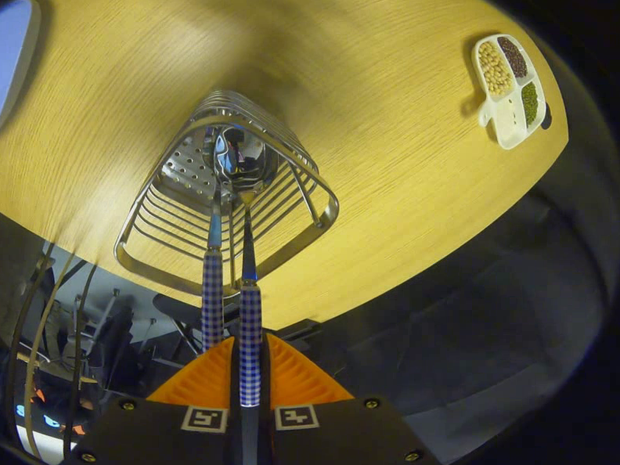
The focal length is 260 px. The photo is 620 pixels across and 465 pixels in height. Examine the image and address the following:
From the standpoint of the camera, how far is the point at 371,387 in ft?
1.883

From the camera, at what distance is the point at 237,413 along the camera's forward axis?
64mm

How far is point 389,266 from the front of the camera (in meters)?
0.370

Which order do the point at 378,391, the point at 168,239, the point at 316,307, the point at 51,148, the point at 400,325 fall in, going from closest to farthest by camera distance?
the point at 51,148
the point at 168,239
the point at 316,307
the point at 378,391
the point at 400,325

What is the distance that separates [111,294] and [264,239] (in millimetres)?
1523

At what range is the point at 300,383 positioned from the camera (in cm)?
8.9

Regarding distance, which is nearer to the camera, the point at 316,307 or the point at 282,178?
the point at 282,178

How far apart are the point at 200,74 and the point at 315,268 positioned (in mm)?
276

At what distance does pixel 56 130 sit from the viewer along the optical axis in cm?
10.8

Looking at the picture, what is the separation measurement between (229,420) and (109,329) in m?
1.532

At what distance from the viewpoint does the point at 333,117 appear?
17.9 centimetres

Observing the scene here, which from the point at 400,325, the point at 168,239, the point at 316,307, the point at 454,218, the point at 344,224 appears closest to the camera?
the point at 168,239

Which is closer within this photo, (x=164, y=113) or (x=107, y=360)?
(x=164, y=113)

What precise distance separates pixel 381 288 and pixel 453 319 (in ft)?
1.179

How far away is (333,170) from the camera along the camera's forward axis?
0.218 m

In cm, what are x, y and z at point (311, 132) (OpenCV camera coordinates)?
(0.5, -8.8, 18.6)

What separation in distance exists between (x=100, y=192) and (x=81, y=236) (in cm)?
7.7

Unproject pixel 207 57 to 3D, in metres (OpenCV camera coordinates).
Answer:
(-0.057, -0.132, 0.119)

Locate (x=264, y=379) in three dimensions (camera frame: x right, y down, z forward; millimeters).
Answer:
(-15, 70, 89)

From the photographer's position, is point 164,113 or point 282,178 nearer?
point 164,113

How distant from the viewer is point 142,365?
43.33 inches

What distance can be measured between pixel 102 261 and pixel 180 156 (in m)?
0.188

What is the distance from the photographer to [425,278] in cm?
65.9
